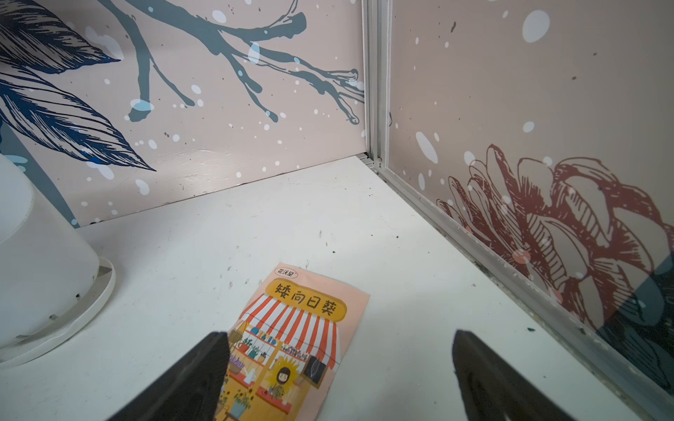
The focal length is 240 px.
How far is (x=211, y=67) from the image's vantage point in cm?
42.7

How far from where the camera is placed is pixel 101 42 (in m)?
0.363

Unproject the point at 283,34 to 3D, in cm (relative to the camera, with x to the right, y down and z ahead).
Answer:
(-10.0, -30.7, 44.6)

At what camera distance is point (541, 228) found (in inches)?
11.01

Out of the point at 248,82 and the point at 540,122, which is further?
the point at 248,82

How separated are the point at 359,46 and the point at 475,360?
1.844 ft

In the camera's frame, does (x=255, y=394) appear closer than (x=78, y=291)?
Yes

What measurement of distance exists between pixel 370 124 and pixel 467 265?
387 millimetres

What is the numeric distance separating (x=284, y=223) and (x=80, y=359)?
22.7cm

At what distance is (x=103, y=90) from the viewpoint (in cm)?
38.7

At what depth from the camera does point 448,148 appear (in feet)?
1.256

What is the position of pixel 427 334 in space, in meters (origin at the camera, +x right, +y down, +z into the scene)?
(0.079, 0.101, 0.205)

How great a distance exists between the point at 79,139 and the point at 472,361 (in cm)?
59.9

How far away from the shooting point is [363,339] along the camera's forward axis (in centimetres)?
20.4

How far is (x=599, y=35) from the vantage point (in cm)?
19.9

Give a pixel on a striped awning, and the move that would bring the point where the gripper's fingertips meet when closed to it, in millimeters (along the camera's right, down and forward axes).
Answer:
(292, 328), offset (-41, 52, 122)

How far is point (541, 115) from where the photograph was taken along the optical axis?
0.253 meters

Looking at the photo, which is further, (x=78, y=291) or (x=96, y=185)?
(x=96, y=185)
